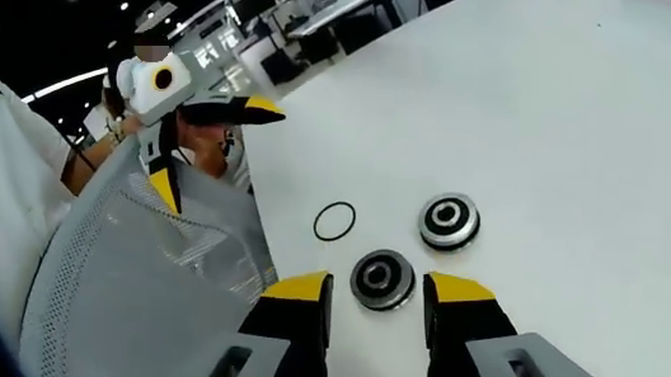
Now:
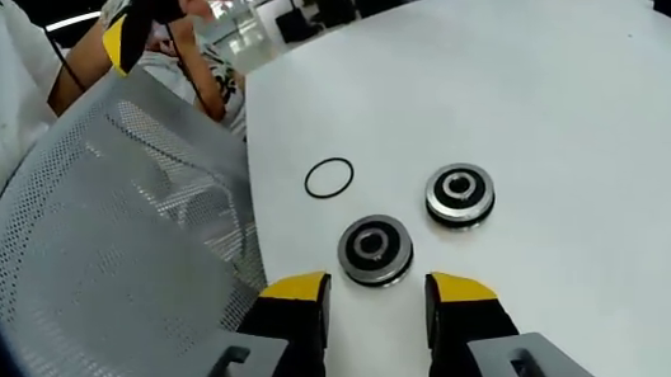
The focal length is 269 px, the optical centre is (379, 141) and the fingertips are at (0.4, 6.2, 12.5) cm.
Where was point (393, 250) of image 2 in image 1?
[396, 278]
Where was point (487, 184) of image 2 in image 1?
[470, 208]
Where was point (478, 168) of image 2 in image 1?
[461, 194]
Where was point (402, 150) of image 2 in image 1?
[395, 187]
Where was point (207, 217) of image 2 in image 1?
[226, 266]
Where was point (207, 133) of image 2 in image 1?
[212, 191]
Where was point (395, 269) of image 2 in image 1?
[400, 293]
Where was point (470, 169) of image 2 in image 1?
[455, 197]
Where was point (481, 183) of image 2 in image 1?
[464, 209]
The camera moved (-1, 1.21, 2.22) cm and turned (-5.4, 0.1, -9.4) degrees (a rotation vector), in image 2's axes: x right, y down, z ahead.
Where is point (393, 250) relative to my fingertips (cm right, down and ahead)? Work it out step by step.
In image 1: (396, 278)
Lens distortion: large, but it has little effect on this depth
Without the rotation = (396, 278) rotated by (5.4, -0.1, 9.4) degrees = (375, 248)
Parallax in x = 375 - 393 = -18 px
Pixels from centre = 375 - 379 = -4 px
Depth = (focal length · move right - pixels from centre · move ahead) / parallax = (269 · (-1) - (-4) · 2.22) / (-18) = (-269 - (-8.88)) / (-18) = -260.12 / (-18) = 14.5 cm
Right of the camera ≈ 0.8 cm
Down from the camera ≈ 6.2 cm
From the fingertips = (right, down, depth) - fingertips = (0.8, 6.2, 14.5) - (0.4, 6.2, 12.5) = (0.4, 0.0, 2.0) cm
Between the fingers? no
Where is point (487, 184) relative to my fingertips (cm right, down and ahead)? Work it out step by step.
In image 1: (470, 208)
Lens distortion: small
Without the rotation = (470, 208) rotated by (5.4, -0.1, 9.4) degrees = (458, 195)
Parallax in x = 458 - 487 = -29 px
Pixels from centre = 458 - 379 = 79 px
Depth = (focal length · move right - pixels from centre · move ahead) / parallax = (269 · (-1) - 79 · 2.22) / (-29) = (-269 - 175.38) / (-29) = -444.38 / (-29) = 15.3 cm
Right of the camera ≈ 6.6 cm
Down from the camera ≈ 2.6 cm
From the fingertips = (right, down, depth) - fingertips = (6.6, 2.6, 15.3) - (0.4, 6.2, 12.5) = (6.2, -3.6, 2.8) cm
Between the fingers? no
